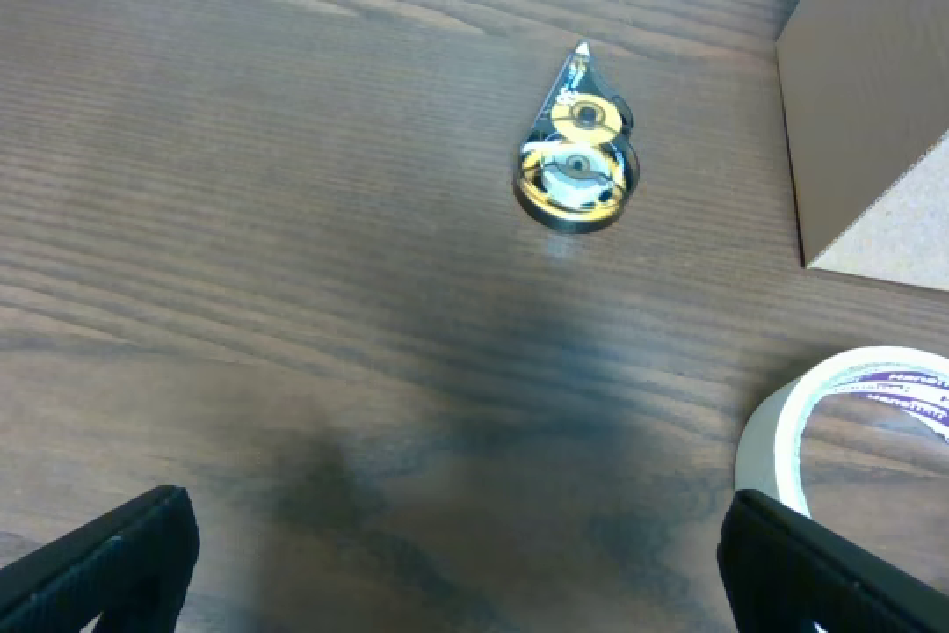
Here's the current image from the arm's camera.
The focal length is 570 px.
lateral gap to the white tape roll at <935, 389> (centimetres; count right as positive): 14.9
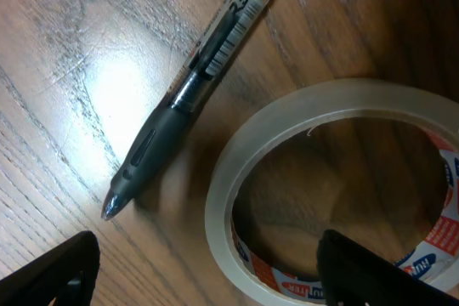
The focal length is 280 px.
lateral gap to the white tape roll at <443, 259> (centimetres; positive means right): 8.4
